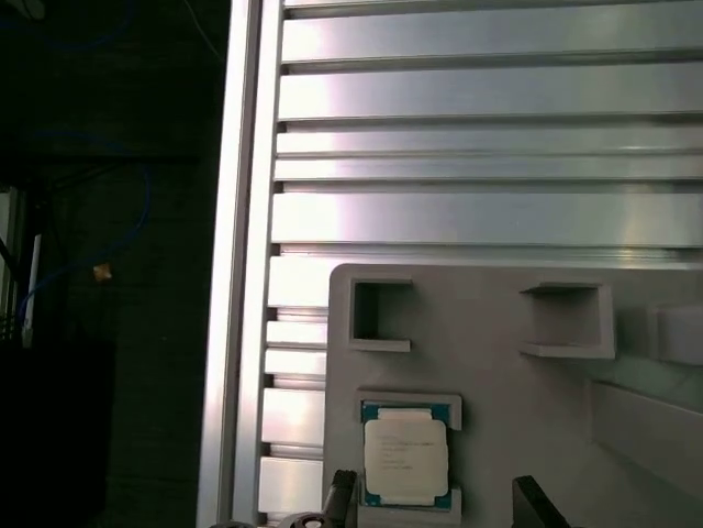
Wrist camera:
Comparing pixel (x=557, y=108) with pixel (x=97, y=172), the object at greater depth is pixel (x=97, y=172).
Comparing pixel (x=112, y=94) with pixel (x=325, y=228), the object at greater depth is pixel (x=112, y=94).
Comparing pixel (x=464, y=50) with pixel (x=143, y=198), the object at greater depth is pixel (x=143, y=198).
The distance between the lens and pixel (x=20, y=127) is 47.3 inches.
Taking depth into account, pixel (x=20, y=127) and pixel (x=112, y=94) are 11.0 inches apart.
